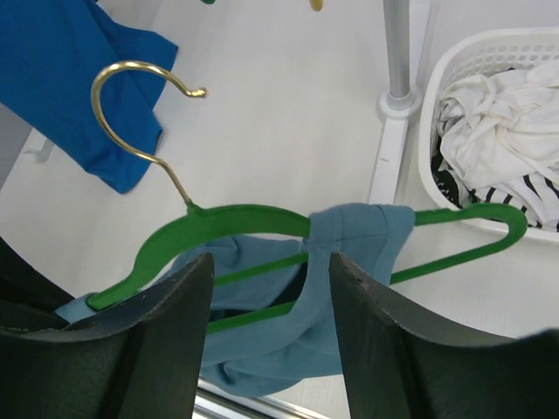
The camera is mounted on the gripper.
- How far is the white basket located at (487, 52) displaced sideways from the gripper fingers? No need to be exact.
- right by 10 inches
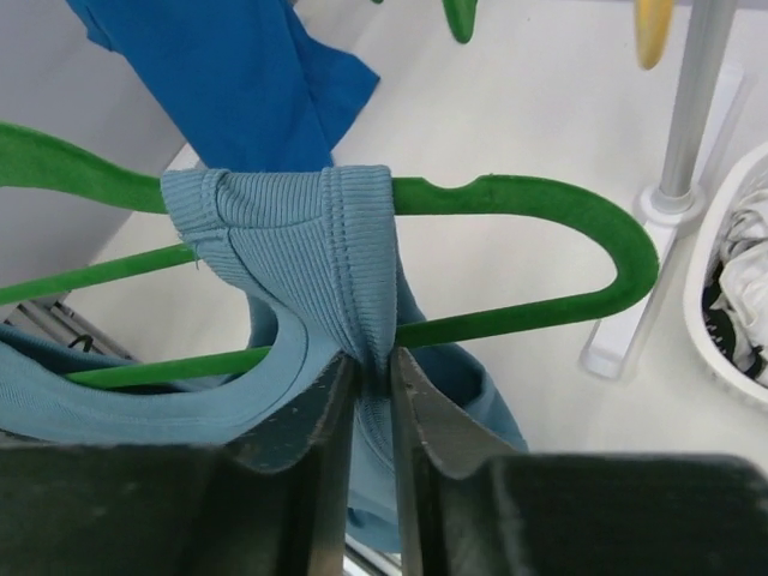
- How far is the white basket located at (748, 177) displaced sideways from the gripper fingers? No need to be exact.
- right by 12 inches
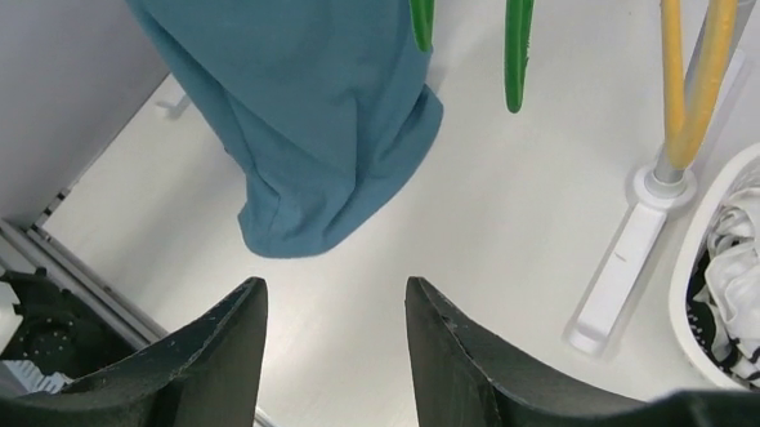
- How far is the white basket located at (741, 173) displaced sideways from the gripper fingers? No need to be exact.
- right by 13 inches
